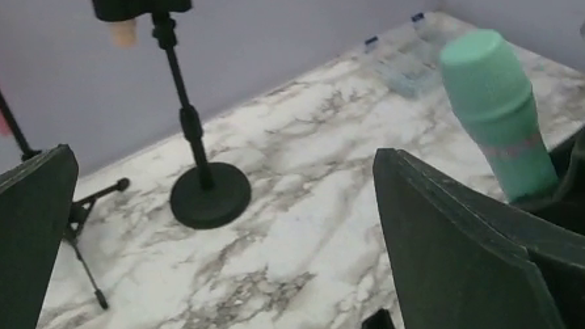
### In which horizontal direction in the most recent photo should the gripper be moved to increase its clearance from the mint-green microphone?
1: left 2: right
1

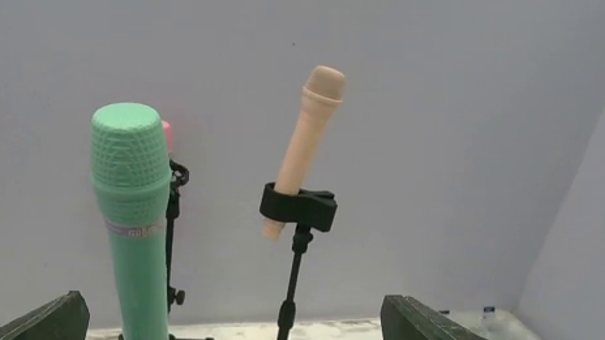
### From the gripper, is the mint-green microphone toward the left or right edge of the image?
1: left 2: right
1

